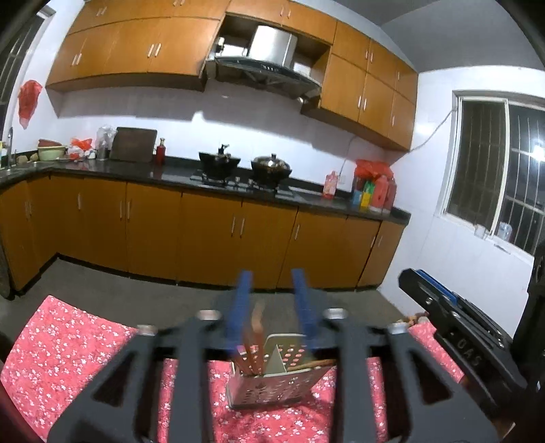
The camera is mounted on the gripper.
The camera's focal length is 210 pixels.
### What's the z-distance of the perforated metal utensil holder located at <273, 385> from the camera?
The depth is 0.215 meters.

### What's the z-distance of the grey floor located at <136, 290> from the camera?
The depth is 1.199 meters.

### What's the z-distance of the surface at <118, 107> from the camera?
The depth is 1.309 meters.

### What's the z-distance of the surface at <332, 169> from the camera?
The depth is 2.011 meters.

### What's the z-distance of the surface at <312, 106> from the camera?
The depth is 1.539 meters.

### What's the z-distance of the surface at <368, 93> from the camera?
The depth is 1.464 meters.

